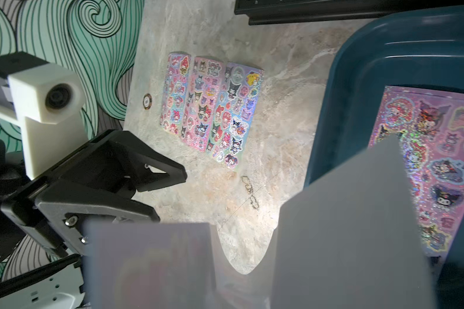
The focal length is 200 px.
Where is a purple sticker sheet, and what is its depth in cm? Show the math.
Position in the image: (238, 96)
Endpoints: (221, 162), (246, 66)
Apparent size = sqrt((246 - 221)^2 + (162 - 66)^2) = 99 px
Actual size: about 16.5 cm
Distance = focal length * actual size / apparent size = 200 * 16.5 / 99 = 33.3 cm
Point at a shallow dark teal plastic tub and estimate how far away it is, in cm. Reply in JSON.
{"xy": [448, 47], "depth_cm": 18.9}
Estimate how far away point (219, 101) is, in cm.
36.6
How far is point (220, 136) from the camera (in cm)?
36.5
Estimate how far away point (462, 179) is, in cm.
19.0
